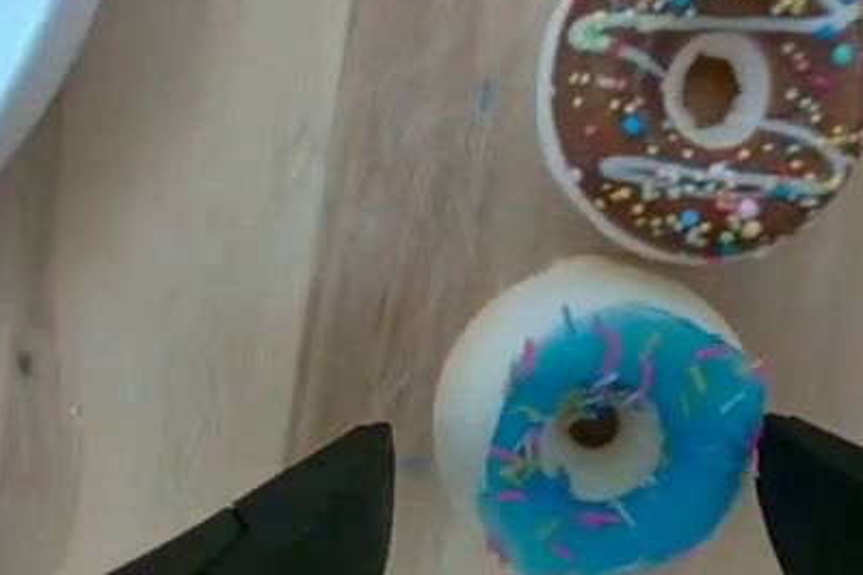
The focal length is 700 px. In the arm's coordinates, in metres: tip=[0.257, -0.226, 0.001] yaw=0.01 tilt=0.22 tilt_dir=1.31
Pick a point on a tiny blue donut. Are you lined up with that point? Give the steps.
Tiny blue donut: at (606, 444)
Where the gripper would land: (570, 436)
Offset right in the picture ≈ 0.003 m
Offset up in the picture ≈ 0.003 m
Picture right, in the arm's axes = (cos(yaw), sin(yaw)) = (cos(0.01), sin(0.01)) = (1.000, 0.010)
Picture up, in the arm's axes = (-sin(yaw), cos(yaw)) = (-0.010, 1.000)
Move = offset right * picture right + offset up * picture up = 0.003 * (1.000, 0.010) + 0.003 * (-0.010, 1.000) = (0.003, 0.003) m
Goal = tip + move = (0.257, -0.226) + (0.003, 0.003) = (0.260, -0.223) m
Length of the move = sqrt(0.003^2 + 0.003^2) = 0.004 m
Lined up (within 0.02 m)? 0.004 < 0.02, so yes
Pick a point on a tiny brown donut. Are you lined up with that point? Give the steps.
Tiny brown donut: at (712, 85)
Where the gripper would land: (570, 436)
Offset right in the picture ≈ 0.019 m
Offset up in the picture ≈ 0.052 m
Picture right, in the arm's axes = (cos(yaw), sin(yaw)) = (cos(0.01), sin(0.01)) = (1.000, 0.010)
Picture up, in the arm's axes = (-sin(yaw), cos(yaw)) = (-0.010, 1.000)
Move = offset right * picture right + offset up * picture up = 0.019 * (1.000, 0.010) + 0.052 * (-0.010, 1.000) = (0.018, 0.052) m
Goal = tip + move = (0.257, -0.226) + (0.018, 0.052) = (0.275, -0.174) m
Length of the move = sqrt(0.018^2 + 0.052^2) = 0.055 m
Lined up (within 0.02 m)? 0.055 >= 0.02, so no
